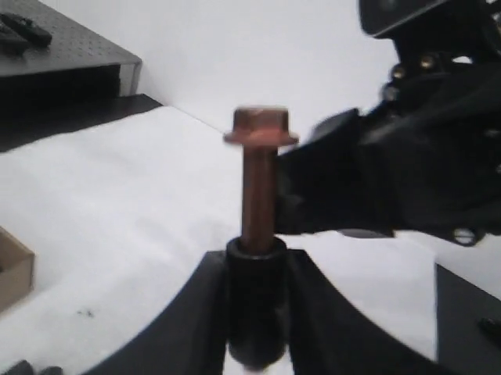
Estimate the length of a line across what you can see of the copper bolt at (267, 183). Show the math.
True size ≈ 3.5 cm
Opposite edges: (256, 107), (274, 229)
Size in the image = √((274 - 256)² + (229 - 107)²) = 123 px
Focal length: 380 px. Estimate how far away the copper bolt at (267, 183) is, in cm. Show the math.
Distance = focal length · true size / size in the image = 380 · 3.5 / 123 = 10.8 cm
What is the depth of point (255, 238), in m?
0.107
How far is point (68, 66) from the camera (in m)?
0.704
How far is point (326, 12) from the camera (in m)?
0.610
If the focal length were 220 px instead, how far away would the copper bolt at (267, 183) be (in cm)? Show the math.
Distance = focal length · true size / size in the image = 220 · 3.5 / 123 = 6.3 cm
